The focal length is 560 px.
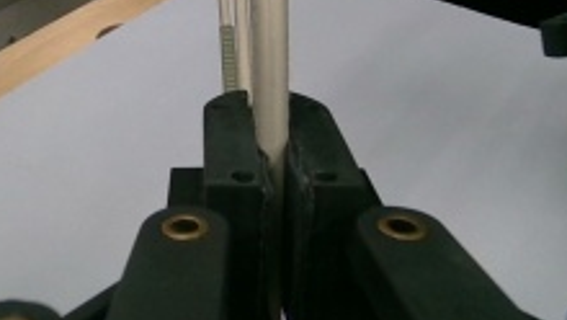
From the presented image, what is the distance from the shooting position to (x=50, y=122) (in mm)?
467

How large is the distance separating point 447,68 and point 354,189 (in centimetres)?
49.7

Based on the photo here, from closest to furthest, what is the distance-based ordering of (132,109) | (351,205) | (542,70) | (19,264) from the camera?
(351,205) < (19,264) < (132,109) < (542,70)

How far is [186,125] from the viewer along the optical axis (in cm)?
47.6

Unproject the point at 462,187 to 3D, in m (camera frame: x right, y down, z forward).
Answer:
(0.132, 0.019, 0.446)

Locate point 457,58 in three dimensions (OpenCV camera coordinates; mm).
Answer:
(165, -99, 560)

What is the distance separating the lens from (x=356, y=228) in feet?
0.249

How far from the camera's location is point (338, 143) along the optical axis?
3.62 inches

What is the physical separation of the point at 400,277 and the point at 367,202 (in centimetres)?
1.7

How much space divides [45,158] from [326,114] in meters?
0.393

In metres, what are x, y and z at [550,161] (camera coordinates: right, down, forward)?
(0.205, -0.001, 0.469)

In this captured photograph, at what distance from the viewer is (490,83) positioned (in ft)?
1.753

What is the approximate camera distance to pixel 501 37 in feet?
1.929

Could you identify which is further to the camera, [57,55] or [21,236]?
[57,55]

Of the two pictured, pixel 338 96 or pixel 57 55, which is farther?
pixel 57 55

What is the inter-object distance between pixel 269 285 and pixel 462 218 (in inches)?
14.12

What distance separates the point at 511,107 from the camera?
512mm

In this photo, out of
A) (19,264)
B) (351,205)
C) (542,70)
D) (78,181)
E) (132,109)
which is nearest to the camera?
(351,205)

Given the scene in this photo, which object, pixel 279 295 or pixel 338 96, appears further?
pixel 338 96

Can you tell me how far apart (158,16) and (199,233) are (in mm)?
560

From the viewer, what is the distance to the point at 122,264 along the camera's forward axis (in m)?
0.377

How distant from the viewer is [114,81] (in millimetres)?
510
